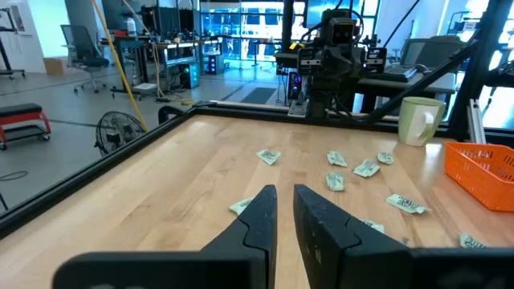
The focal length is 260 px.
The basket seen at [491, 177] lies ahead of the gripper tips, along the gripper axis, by 9.7 inches.
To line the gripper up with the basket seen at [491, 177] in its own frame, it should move 13.0 inches to the right and 4.6 inches down.
